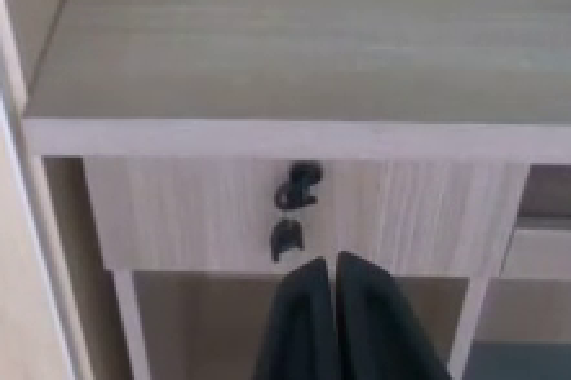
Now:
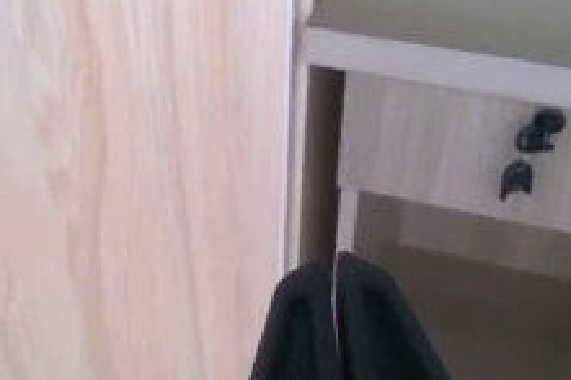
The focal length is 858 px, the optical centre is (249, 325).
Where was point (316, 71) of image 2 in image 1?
[49, 161]
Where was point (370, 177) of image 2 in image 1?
[138, 256]
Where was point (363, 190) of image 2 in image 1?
[135, 269]
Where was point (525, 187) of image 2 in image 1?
[297, 243]
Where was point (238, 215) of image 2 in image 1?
[7, 319]
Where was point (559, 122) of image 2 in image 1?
[315, 175]
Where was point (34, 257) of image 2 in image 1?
out of view
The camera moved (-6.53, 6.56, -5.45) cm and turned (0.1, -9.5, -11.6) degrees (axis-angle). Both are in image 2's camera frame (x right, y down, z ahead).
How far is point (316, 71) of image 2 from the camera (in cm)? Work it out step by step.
In image 1: (49, 161)
Lens distortion: small
With the camera's turn undone = (49, 161) rotated by (-0.1, 9.5, 11.6) degrees = (230, 144)
Disparity in x = 230 - 316 = -86 px
Pixels from centre = 230 - 249 = -19 px
Depth = (focal length * move right - pixels from centre * move ahead) / disparity = (858 * (-6.53) - (-19) * (-5.45)) / (-86) = (-5602.74 - 103.55) / (-86) = -5706.29 / (-86) = 66.4 cm
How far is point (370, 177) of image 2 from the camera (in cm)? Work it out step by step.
In image 1: (138, 256)
Lens distortion: small
With the camera's turn undone = (138, 256) rotated by (-0.1, 9.5, 11.6) degrees = (296, 251)
Disparity in x = 296 - 370 = -74 px
Pixels from centre = 296 - 249 = 47 px
Depth = (focal length * move right - pixels from centre * move ahead) / disparity = (858 * (-6.53) - 47 * (-5.45)) / (-74) = (-5602.74 - (-256.15)) / (-74) = -5346.59 / (-74) = 72.3 cm
